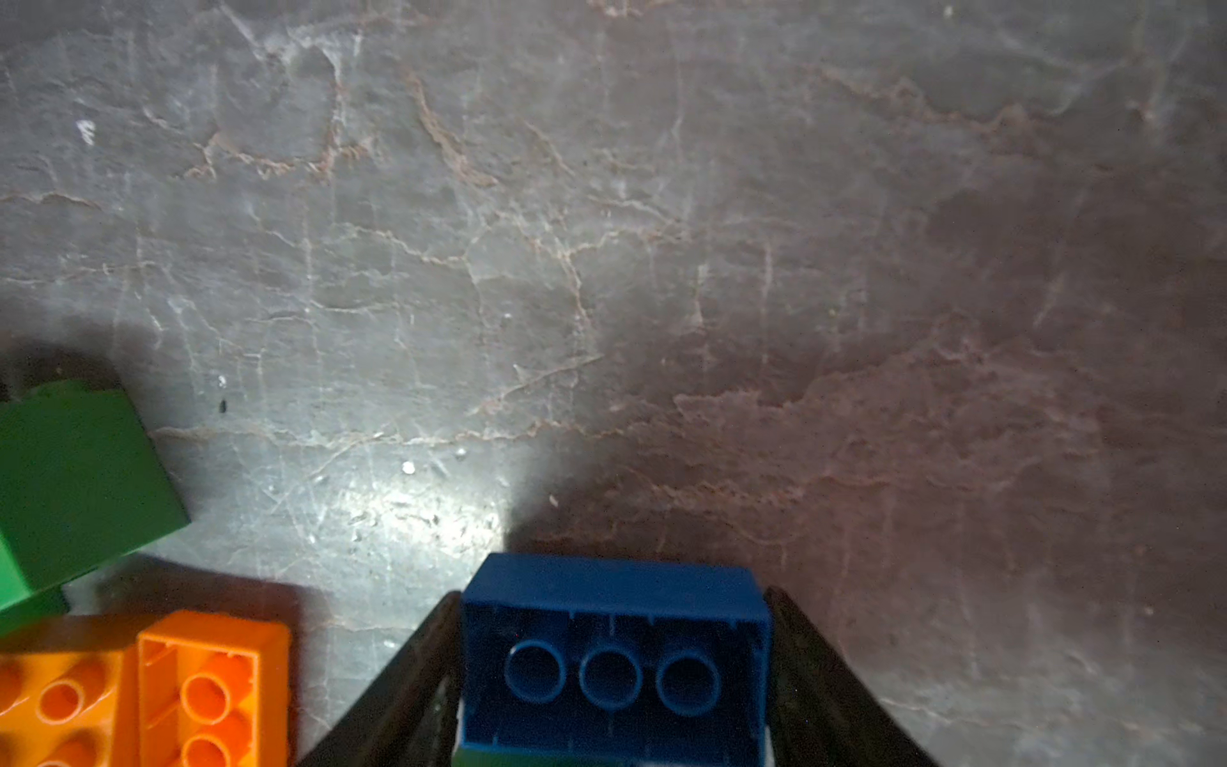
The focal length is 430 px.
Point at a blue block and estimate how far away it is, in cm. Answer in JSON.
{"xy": [615, 656], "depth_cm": 8.8}
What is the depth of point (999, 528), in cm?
10.3
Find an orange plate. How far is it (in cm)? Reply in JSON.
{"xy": [215, 661], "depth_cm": 10.8}
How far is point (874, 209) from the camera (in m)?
0.098
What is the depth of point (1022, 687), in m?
0.106
